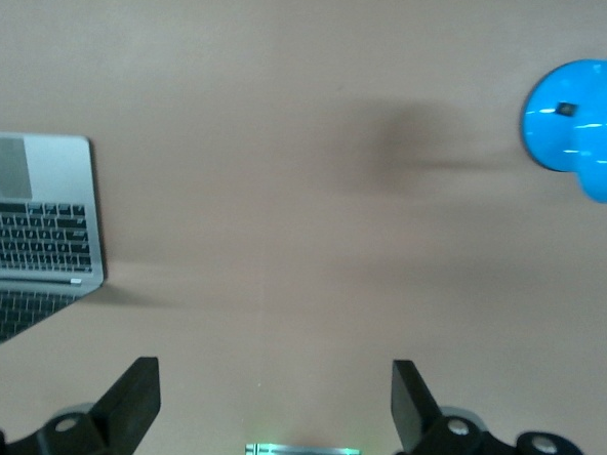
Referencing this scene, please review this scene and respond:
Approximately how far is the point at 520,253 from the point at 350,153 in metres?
0.290

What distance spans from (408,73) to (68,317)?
1.981 feet

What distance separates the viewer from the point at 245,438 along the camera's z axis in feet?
2.201

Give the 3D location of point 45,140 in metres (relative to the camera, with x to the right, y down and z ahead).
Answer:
(-0.338, -0.114, 0.516)

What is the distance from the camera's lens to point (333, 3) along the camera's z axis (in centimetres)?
47.5

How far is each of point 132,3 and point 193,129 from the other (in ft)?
0.532

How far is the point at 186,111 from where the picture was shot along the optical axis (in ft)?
1.681

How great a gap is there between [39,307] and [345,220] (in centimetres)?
41.4

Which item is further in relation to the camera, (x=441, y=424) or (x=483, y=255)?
(x=483, y=255)

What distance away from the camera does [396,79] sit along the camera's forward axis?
501 millimetres

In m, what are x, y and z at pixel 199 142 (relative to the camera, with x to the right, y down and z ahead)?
(-0.138, -0.112, 0.524)

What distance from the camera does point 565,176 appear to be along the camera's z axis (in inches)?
21.17

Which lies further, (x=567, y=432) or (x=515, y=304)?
(x=567, y=432)

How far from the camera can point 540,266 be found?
22.72 inches

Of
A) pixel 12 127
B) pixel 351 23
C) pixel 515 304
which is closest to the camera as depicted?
pixel 351 23

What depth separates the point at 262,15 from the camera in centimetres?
47.9

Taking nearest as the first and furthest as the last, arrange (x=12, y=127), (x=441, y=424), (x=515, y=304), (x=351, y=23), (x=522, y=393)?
(x=441, y=424)
(x=351, y=23)
(x=12, y=127)
(x=515, y=304)
(x=522, y=393)

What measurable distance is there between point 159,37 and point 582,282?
0.681 metres

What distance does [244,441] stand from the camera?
672 millimetres

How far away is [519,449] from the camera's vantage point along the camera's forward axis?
0.320ft

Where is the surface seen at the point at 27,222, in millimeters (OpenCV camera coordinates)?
(-386, -6, 551)

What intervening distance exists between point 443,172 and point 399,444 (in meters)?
0.467

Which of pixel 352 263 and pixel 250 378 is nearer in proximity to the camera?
pixel 352 263
